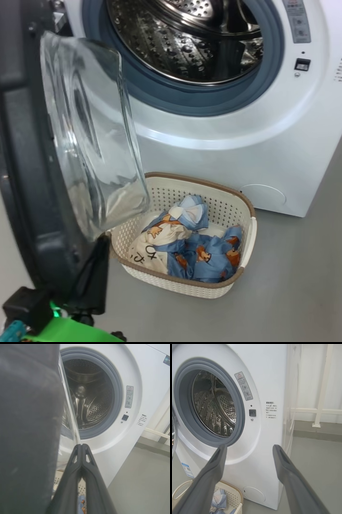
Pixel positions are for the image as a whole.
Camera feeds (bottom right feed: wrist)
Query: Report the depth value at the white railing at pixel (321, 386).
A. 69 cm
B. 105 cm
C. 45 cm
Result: B. 105 cm
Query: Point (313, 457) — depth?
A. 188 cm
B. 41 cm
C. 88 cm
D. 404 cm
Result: C. 88 cm
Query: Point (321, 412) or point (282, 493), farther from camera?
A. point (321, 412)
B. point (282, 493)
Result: A. point (321, 412)
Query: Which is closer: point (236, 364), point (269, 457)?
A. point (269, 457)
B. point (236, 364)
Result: B. point (236, 364)
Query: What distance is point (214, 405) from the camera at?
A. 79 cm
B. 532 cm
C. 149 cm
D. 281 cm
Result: A. 79 cm
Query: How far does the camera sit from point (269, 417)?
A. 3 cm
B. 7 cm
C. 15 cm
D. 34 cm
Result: D. 34 cm
